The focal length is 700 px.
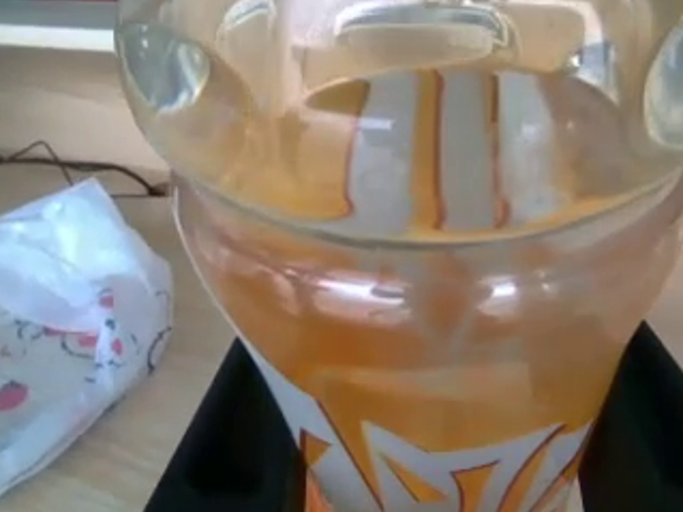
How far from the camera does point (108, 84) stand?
2.500ft

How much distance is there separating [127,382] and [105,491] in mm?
77

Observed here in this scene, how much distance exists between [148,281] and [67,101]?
41.6cm

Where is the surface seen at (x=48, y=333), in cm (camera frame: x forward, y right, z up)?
(51.0, -21.2, -5.7)

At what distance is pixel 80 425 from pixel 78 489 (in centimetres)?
3.5

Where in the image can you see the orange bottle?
(431, 307)

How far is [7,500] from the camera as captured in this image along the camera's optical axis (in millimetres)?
358

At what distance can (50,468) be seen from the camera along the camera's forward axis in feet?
1.238

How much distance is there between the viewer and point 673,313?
46.5 centimetres

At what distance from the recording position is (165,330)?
480mm

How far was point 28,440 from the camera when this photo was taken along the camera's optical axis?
1.150ft

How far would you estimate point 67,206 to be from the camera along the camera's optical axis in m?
0.530

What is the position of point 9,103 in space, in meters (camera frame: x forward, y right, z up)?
(0.849, -0.388, 0.175)

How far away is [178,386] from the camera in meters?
0.435
